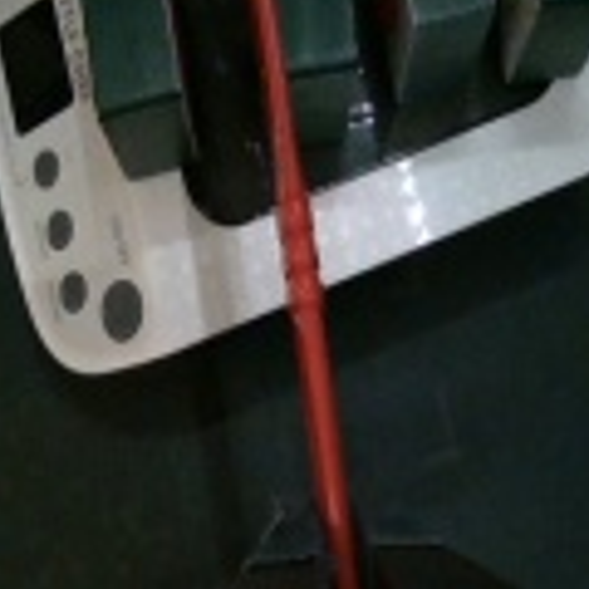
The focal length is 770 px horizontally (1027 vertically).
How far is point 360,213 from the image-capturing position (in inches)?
7.89

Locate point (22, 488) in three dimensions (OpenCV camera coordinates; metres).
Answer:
(-0.084, 0.045, 0.235)

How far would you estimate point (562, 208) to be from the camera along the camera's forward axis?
237 millimetres

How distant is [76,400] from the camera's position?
23.9 centimetres

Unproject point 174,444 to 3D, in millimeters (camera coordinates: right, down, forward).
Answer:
(-37, 35, 237)

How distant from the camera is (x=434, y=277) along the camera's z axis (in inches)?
9.17

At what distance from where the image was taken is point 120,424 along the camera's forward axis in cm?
23.8

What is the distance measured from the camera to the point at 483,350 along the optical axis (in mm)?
229

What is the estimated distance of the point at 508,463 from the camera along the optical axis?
0.224m

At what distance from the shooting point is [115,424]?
238 mm

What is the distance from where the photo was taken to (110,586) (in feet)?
0.753
